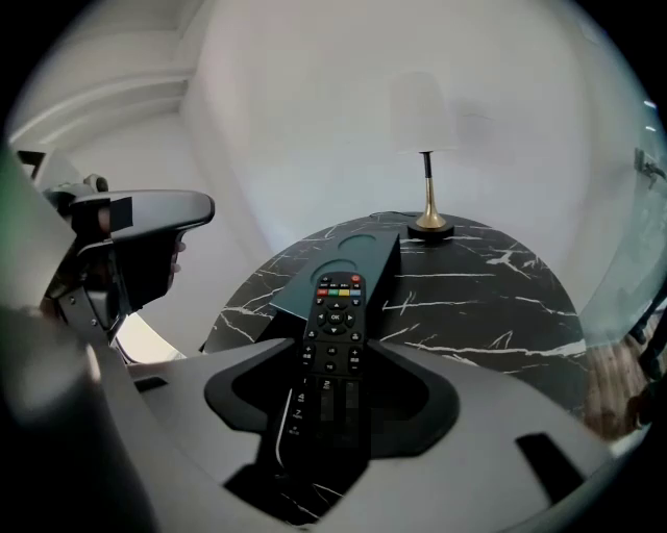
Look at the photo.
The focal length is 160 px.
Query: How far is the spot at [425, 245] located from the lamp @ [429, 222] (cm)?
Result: 7.2
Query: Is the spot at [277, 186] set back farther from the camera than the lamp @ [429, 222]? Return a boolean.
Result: true
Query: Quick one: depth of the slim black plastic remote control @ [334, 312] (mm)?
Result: 115
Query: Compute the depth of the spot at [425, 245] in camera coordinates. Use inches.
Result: 13.9
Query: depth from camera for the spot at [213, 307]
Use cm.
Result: 119.0
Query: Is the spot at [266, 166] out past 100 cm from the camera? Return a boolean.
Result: false
